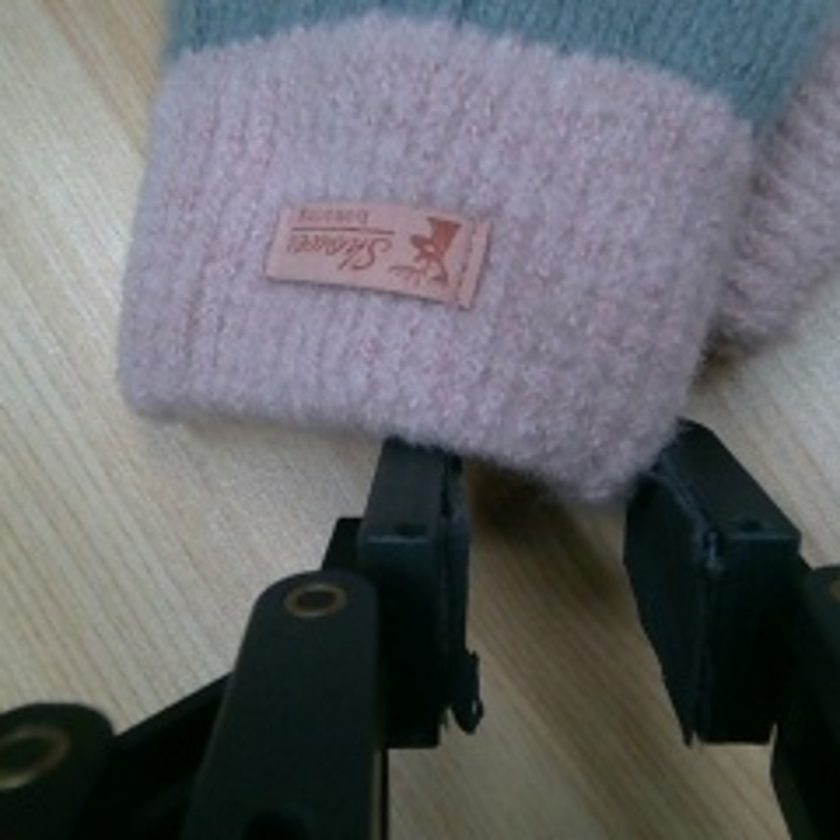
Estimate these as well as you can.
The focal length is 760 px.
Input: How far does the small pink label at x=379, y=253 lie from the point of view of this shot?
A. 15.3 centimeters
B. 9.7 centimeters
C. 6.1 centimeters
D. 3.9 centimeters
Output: B
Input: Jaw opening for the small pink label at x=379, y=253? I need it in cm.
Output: 1.1 centimeters
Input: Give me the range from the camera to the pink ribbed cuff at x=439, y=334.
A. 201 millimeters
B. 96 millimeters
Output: B
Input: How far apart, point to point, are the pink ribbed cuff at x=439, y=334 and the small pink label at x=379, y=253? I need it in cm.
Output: 1.3 centimeters
